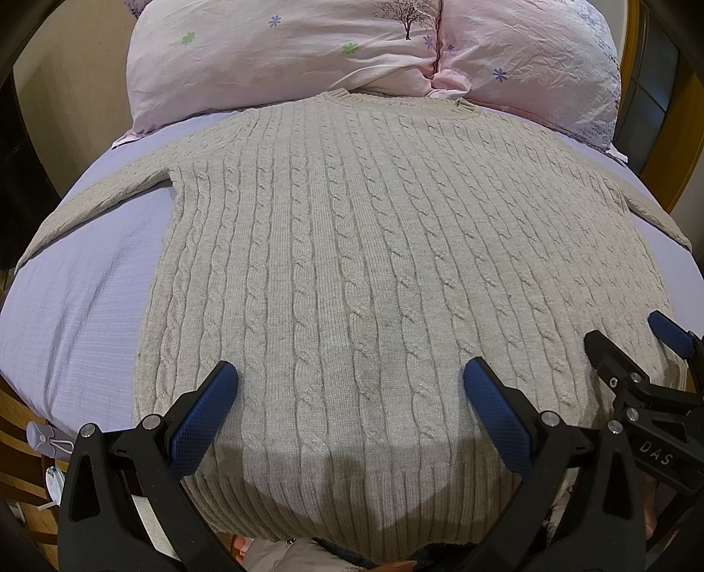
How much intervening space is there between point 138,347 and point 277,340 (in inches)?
3.07

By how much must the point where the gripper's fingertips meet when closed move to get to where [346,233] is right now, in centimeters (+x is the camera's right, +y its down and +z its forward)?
(-0.3, -6.4, 2.0)

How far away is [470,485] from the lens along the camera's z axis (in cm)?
8.0

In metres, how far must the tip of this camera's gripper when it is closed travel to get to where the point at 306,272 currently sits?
0.048

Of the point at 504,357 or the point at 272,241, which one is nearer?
the point at 504,357

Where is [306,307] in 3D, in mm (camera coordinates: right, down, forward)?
(-20, 10, 123)

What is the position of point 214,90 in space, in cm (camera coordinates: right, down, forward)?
(-19.4, -27.8, 27.2)

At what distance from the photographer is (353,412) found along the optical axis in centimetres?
9.8

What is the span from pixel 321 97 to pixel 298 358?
330 millimetres

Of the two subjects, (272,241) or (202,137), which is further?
(202,137)

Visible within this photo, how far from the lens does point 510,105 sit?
0.317 meters

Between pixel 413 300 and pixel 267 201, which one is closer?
pixel 413 300

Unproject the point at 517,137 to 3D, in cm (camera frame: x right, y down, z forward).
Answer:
(21.3, -19.1, 26.0)

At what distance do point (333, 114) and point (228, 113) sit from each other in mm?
173

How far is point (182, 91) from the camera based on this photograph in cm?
26.0

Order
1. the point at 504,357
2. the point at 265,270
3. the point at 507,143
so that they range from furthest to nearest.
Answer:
1. the point at 507,143
2. the point at 265,270
3. the point at 504,357

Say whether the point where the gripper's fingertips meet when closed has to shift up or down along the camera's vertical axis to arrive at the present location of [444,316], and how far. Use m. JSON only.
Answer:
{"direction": "up", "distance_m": 0.021}

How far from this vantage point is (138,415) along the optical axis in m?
0.087

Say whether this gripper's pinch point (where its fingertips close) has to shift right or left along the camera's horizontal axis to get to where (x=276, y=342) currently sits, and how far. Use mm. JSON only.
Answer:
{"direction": "left", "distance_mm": 32}

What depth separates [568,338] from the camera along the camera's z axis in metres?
0.111

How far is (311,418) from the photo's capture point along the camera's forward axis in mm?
97

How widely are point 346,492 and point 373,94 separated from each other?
0.422 metres

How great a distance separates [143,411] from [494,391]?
148 millimetres

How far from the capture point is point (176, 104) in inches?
10.90

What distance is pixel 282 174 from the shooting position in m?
0.183

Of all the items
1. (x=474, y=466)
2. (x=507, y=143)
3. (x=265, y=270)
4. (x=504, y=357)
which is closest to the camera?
(x=474, y=466)

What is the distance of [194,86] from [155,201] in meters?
0.227
